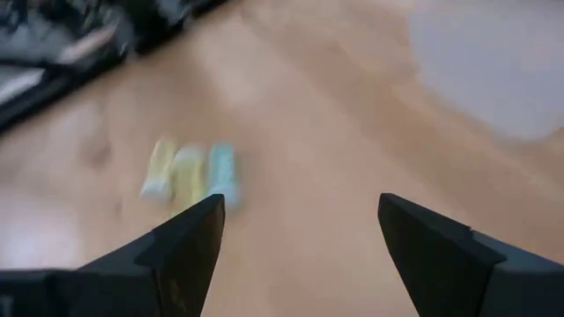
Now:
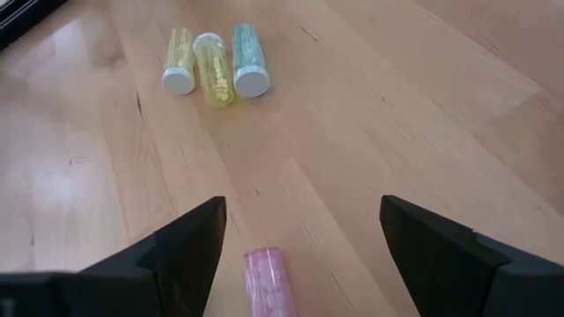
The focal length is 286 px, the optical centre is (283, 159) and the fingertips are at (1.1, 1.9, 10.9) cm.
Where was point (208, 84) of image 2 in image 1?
[184, 194]
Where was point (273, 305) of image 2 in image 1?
out of view
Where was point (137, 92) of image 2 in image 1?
[117, 194]
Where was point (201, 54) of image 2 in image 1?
[180, 167]
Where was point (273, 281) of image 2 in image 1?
out of view
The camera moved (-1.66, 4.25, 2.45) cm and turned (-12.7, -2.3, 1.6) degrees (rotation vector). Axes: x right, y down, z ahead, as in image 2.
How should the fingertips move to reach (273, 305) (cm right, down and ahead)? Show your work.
In image 1: out of view, so can't triangulate
Depth ~ 16.2 cm
Right of the camera = (x - centre x) * depth / focal length = (273 - 283) * 16.2 / 286 = -0.6 cm
Down from the camera = (y - centre y) * depth / focal length = (305 - 159) * 16.2 / 286 = 8.3 cm
Offset = (right, down, depth) - fingertips = (-0.6, 8.3, 16.2) - (1.1, 1.9, 10.9) = (-1.7, 6.4, 5.3) cm
Is that point where the fingertips would close? no
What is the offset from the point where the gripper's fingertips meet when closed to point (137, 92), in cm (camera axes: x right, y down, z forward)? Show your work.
In image 1: (117, 194)
Lens distortion: small
Without the rotation = (117, 194) rotated by (12.7, 2.3, -1.6) degrees = (133, 135)
Shift in y = 135 - 92 = 43 px
Pixels from centre = 135 - 159 = -24 px
Depth = (focal length * move down - pixels from centre * move ahead) / shift = (286 * 4.25 - (-24) * 2.45) / 43 = (1215.5 - (-58.8)) / 43 = 1274.3 / 43 = 29.6 cm
Right of the camera ~ -15.4 cm
Down from the camera ~ -7.1 cm
Offset = (right, down, depth) - fingertips = (-15.4, -7.1, 29.6) - (1.1, 1.9, 10.9) = (-16.5, -9.0, 18.7) cm
Is that point where the fingertips would close? no
